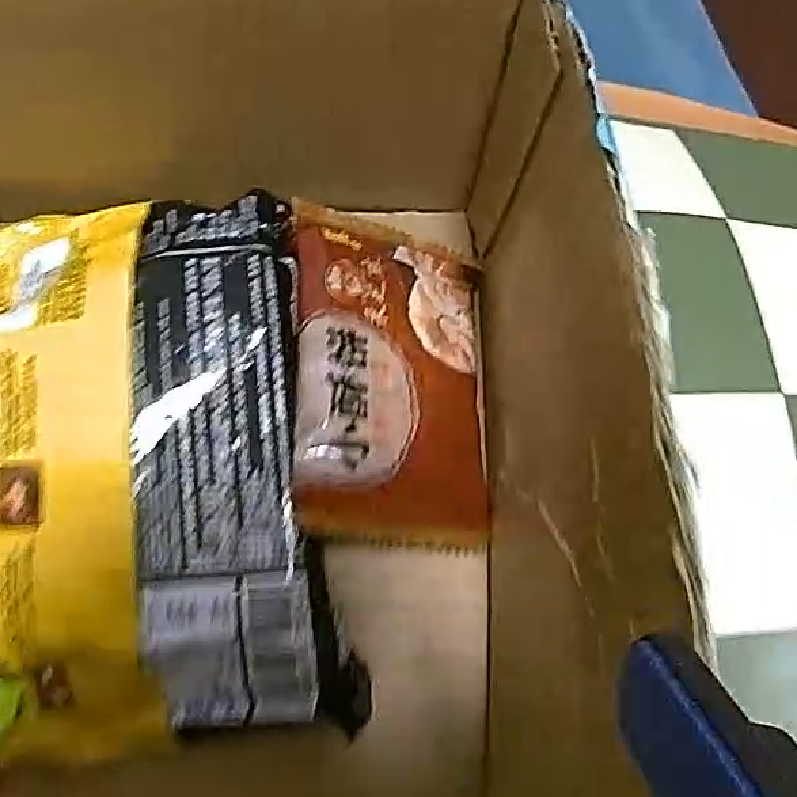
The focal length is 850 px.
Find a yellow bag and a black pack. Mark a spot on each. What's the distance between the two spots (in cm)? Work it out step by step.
Yellow bag: at (45, 477), depth ~ 20.1 cm
Black pack: at (215, 462), depth ~ 20.0 cm
Gap in the image plane ~ 4.3 cm
Depth gap = 20.1 - 20.0 = 0.1 cm
Straight-line distance = sqrt(gap in the image plane**2 + depth gap**2) = sqrt(4.3**2 + 0.1**2) = 4.3 cm
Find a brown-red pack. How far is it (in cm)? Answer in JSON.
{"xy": [384, 379], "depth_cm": 21.4}
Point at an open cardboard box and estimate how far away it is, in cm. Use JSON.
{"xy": [575, 462], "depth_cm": 17.2}
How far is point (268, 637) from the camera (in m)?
0.190
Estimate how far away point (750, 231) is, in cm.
26.6
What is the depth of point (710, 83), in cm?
65.3
